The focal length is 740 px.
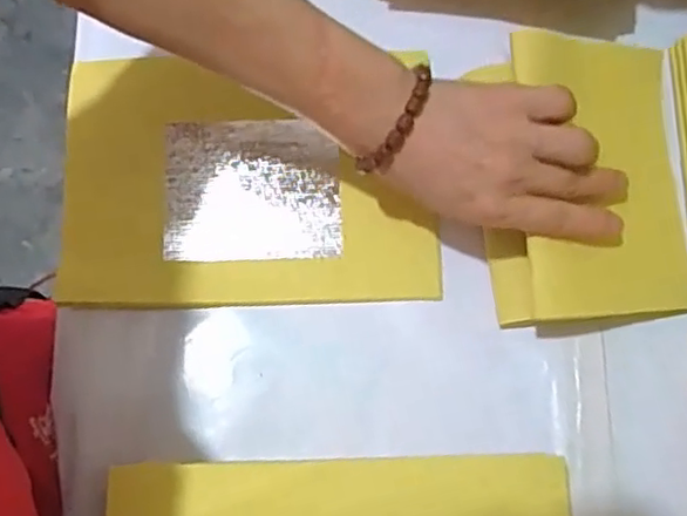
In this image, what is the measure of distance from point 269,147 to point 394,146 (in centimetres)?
11.8

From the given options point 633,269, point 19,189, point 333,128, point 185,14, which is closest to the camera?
point 185,14

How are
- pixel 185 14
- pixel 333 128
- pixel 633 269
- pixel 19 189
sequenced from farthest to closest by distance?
1. pixel 19 189
2. pixel 633 269
3. pixel 333 128
4. pixel 185 14

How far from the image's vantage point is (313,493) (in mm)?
372

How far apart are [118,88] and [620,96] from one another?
12.06 inches

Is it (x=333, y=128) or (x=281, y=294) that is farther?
(x=281, y=294)

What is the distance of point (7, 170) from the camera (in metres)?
1.378

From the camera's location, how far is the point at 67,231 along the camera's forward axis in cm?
44.4

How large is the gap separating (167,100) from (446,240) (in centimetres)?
19.4

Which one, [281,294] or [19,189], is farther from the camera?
[19,189]

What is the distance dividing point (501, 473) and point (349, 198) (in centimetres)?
18.4

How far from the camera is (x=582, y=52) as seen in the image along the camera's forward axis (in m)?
0.442

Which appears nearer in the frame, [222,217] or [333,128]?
[333,128]

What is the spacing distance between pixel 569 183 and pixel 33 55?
1.352 meters

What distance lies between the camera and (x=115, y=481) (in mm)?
365

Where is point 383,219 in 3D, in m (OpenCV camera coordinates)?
(0.025, -0.023, 0.457)

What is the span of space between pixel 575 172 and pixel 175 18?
214 mm

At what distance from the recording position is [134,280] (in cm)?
43.8

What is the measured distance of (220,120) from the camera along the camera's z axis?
1.522ft

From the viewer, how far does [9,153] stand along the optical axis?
138.5cm

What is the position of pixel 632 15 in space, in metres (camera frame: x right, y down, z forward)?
(0.194, -0.162, 0.497)

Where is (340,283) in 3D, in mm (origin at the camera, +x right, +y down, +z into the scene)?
(-2, 15, 445)

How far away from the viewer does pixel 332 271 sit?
0.447 m
